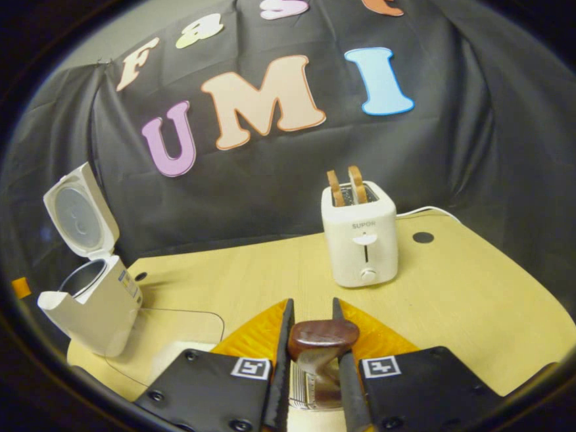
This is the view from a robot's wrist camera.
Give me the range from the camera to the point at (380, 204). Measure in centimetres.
approximately 30 centimetres
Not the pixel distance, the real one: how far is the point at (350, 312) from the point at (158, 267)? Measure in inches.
approximately 28 inches
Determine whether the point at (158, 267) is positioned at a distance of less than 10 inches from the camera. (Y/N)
N
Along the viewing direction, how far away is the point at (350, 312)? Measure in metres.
approximately 0.12 metres
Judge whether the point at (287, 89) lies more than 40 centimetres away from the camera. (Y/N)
Y
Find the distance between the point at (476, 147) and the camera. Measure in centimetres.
approximately 44 centimetres
